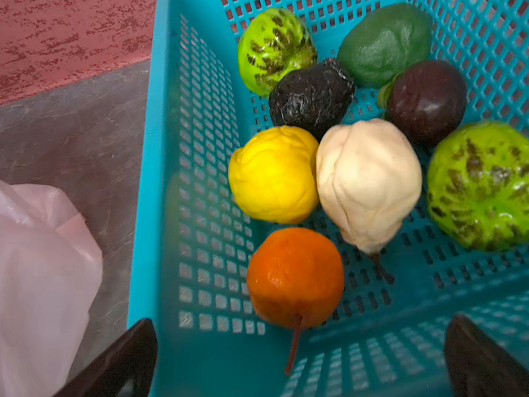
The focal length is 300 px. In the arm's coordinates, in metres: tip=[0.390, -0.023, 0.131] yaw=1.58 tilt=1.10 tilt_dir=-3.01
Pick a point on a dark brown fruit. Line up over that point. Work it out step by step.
Dark brown fruit: at (426, 106)
Spot straight below the gripper: (326, 359)
Gap right in the picture ≈ 0.082 m
Gap up in the picture ≈ 0.140 m
Picture right, in the arm's axes = (cos(yaw), sin(yaw)) = (cos(1.58), sin(1.58)) = (-0.009, 1.000)
Picture up, in the arm's axes = (-sin(yaw), cos(yaw)) = (-1.000, -0.009)
Move = gap right · picture right + gap up · picture up = 0.082 · (-0.009, 1.000) + 0.140 · (-1.000, -0.009) = (-0.141, 0.081) m
Target = tip + move = (0.390, -0.023) + (-0.141, 0.081) = (0.249, 0.058) m
Length of the move = √((-0.141)² + 0.081²) = 0.163 m
Lined up to begin with (within 0.02 m)? 0.163 ≥ 0.02, so no
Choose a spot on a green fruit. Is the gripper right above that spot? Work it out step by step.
Green fruit: at (493, 178)
Spot straight below the gripper: (326, 359)
Gap right in the picture ≈ 0.099 m
Gap up in the picture ≈ 0.072 m
Picture right, in the arm's axes = (cos(yaw), sin(yaw)) = (cos(1.58), sin(1.58)) = (-0.009, 1.000)
Picture up, in the arm's axes = (-sin(yaw), cos(yaw)) = (-1.000, -0.009)
Move = gap right · picture right + gap up · picture up = 0.099 · (-0.009, 1.000) + 0.072 · (-1.000, -0.009) = (-0.073, 0.098) m
Target = tip + move = (0.390, -0.023) + (-0.073, 0.098) = (0.317, 0.075) m
Length of the move = √((-0.073)² + 0.098²) = 0.122 m
Lined up (within 0.02 m)? 0.122 ≥ 0.02, so no
